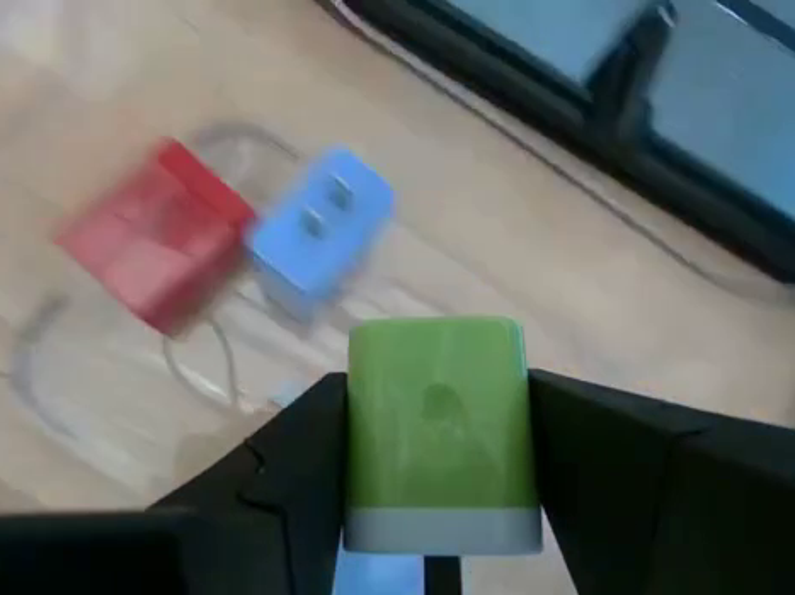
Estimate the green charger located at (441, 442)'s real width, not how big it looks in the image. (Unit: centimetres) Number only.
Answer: 3.0
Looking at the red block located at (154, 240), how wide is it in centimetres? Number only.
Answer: 5.2
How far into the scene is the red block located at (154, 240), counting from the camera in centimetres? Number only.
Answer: 18.6
